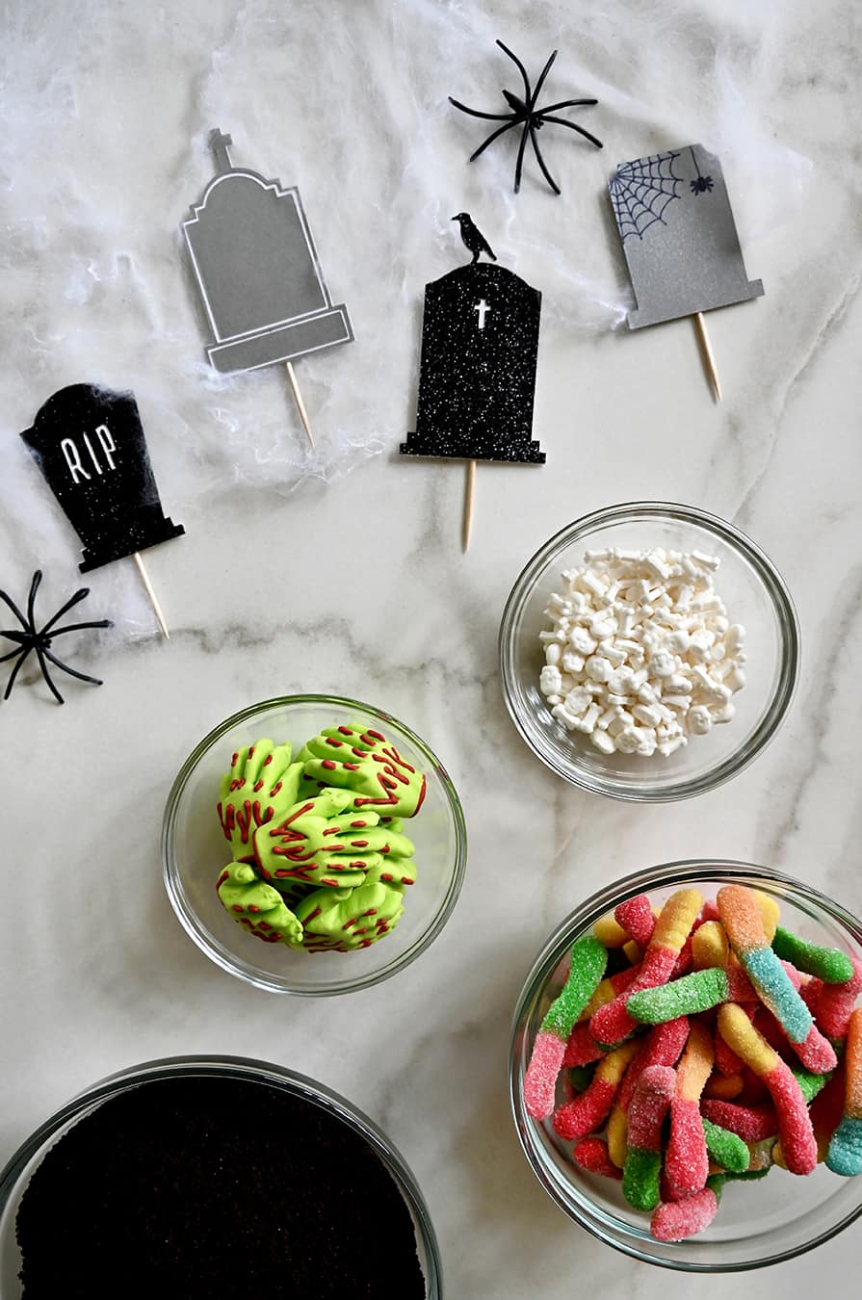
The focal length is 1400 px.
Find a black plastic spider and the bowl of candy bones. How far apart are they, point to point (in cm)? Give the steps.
Black plastic spider: at (528, 118), depth ~ 43.0 cm
Bowl of candy bones: at (647, 653), depth ~ 40.8 cm
Offset across the image ~ 16.7 cm
Depth offset = 43.0 - 40.8 = 2.2 cm
Distance = sqrt(offset across the image**2 + depth offset**2) = sqrt(16.7**2 + 2.2**2) = 16.8 cm
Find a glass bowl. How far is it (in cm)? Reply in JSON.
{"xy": [214, 851], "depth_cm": 42.9}
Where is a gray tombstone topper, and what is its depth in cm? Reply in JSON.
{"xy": [257, 271], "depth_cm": 43.0}
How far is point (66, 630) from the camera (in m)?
0.437
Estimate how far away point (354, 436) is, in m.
0.438
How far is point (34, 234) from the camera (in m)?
0.433
